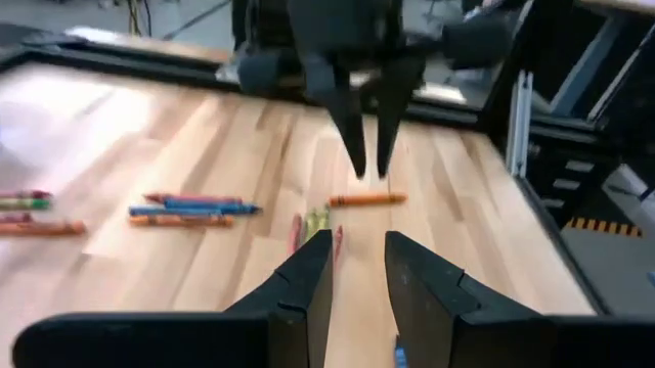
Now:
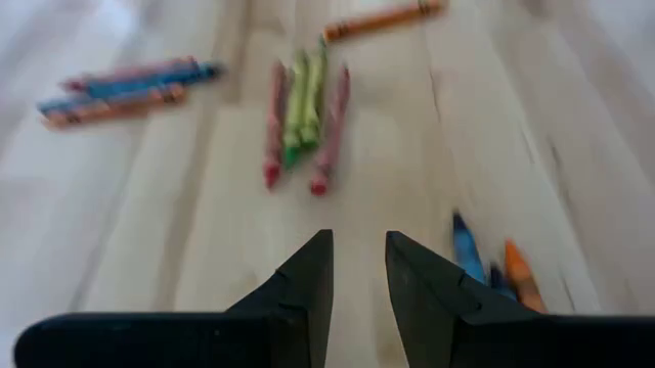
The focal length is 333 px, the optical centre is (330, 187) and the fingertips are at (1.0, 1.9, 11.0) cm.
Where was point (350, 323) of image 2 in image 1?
out of view
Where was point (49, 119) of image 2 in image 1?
[135, 219]
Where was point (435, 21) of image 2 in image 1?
[398, 208]
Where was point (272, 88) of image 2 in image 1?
[292, 230]
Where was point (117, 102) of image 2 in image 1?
[185, 217]
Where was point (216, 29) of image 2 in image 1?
[257, 179]
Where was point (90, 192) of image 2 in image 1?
[160, 279]
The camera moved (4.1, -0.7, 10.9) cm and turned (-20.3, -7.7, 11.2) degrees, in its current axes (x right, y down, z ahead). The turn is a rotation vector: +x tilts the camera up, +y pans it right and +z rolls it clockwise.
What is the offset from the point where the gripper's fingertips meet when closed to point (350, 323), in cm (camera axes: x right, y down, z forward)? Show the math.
Match in image 1: out of view, so can't triangulate
Depth ≈ 13.4 cm
Right of the camera = (x - centre x) × depth / focal length = (350 - 330) × 13.4 / 333 = 0.8 cm
Down from the camera = (y - centre y) × depth / focal length = (323 - 187) × 13.4 / 333 = 5.5 cm
Offset = (right, down, depth) - fingertips = (0.8, 5.5, 13.4) - (1.0, 1.9, 11.0) = (-0.2, 3.6, 2.4) cm
Between the fingers? no
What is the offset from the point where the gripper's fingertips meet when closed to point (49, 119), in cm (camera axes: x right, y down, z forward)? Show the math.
Match in image 1: (135, 219)
Lens distortion: small
Without the rotation = (135, 219) rotated by (20.3, 7.7, -11.2) degrees = (187, 133)
Parallax in x = 187 - 49 = 138 px
Pixels from centre = 187 - 330 = -143 px
Depth = (focal length × move right - pixels from centre × move ahead) / parallax = (333 × 4.1 - (-143) × 10.9) / 138 = (1365.3 - (-1558.7)) / 138 = 2924 / 138 = 21.2 cm
Right of the camera ≈ -18.2 cm
Down from the camera ≈ -4.4 cm
Offset = (right, down, depth) - fingertips = (-18.2, -4.4, 21.2) - (1.0, 1.9, 11.0) = (-19.2, -6.3, 10.2) cm
Between the fingers? no
